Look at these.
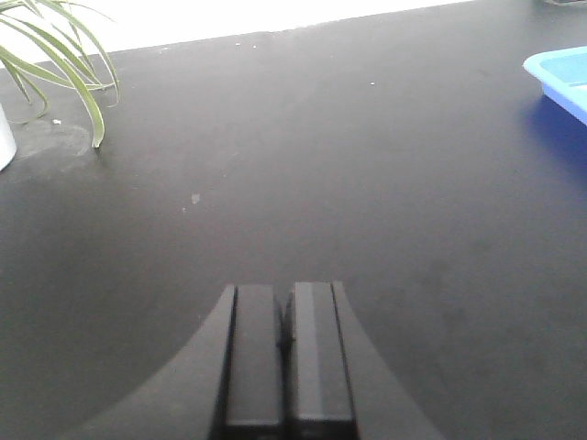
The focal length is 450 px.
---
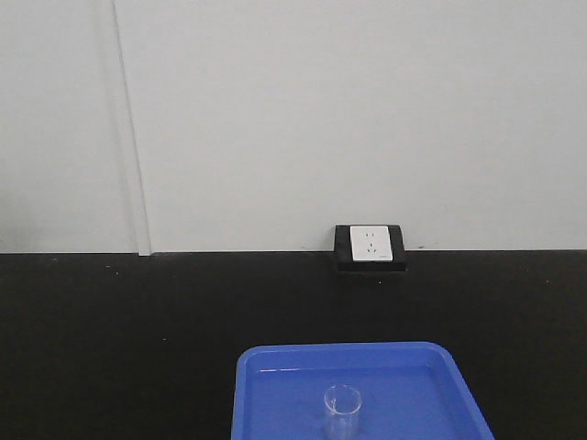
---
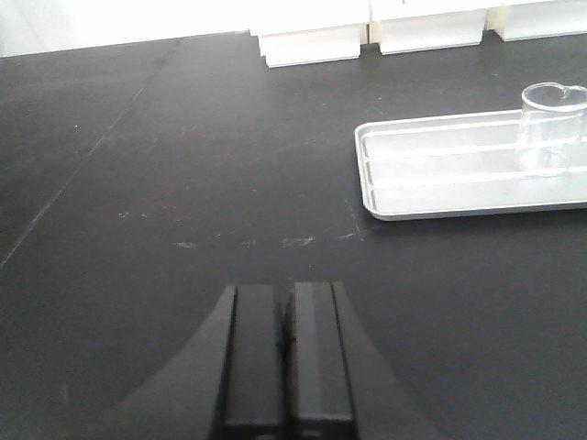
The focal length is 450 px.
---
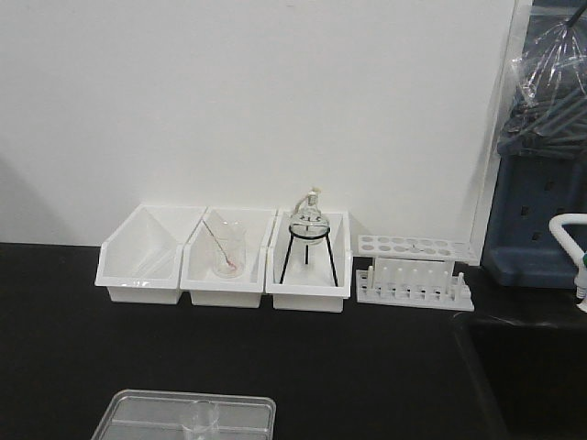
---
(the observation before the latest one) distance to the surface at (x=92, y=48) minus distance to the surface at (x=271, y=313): 733 millimetres.
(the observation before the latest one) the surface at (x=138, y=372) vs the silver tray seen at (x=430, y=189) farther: The silver tray seen at (x=430, y=189).
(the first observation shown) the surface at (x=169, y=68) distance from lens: 688 millimetres.
